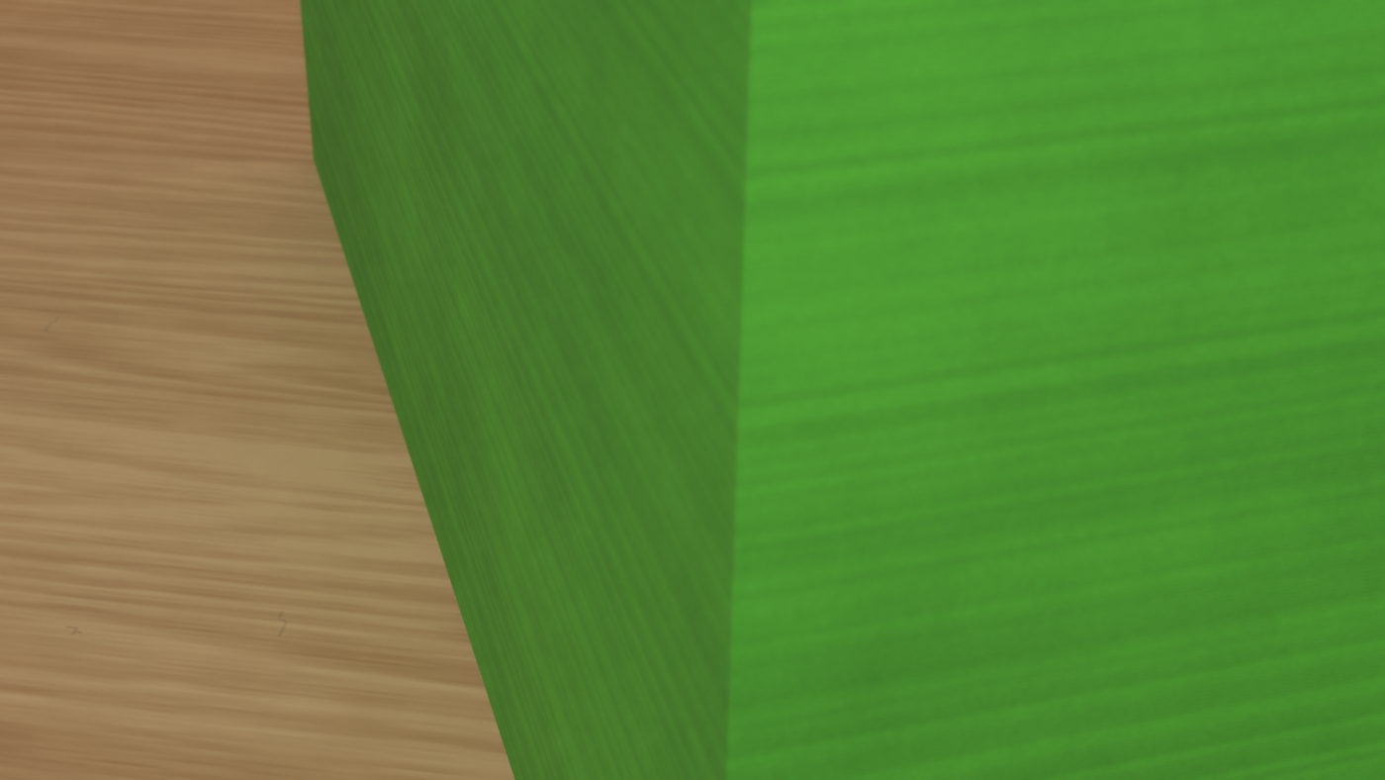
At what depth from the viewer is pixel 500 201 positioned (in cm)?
32.9

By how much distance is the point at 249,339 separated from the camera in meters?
0.533

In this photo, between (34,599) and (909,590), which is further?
(34,599)

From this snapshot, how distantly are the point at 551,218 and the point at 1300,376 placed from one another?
10.6 cm

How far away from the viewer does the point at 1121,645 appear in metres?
0.245

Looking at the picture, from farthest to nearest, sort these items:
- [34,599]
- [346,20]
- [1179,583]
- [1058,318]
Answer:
1. [346,20]
2. [34,599]
3. [1179,583]
4. [1058,318]

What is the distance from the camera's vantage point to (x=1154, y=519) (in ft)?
0.776

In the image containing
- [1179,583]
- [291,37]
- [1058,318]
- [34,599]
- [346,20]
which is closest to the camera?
[1058,318]

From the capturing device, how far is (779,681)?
0.233m

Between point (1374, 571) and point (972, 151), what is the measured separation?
3.26 inches

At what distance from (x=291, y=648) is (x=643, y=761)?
0.165 m

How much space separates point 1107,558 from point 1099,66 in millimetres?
60

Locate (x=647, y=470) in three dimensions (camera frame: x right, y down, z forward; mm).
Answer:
(-5, 10, 256)

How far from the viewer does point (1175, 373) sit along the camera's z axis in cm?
22.7

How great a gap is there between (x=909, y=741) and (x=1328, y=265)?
70 millimetres

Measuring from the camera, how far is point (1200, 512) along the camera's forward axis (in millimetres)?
238

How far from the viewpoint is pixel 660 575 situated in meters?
0.257

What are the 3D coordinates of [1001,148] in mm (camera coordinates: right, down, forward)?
(30, -23, 206)

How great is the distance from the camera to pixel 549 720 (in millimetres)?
350

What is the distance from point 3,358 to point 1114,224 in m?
0.373

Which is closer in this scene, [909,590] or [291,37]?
[909,590]

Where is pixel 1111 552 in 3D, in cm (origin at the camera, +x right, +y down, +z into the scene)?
(4.6, 1.8, 23.7)
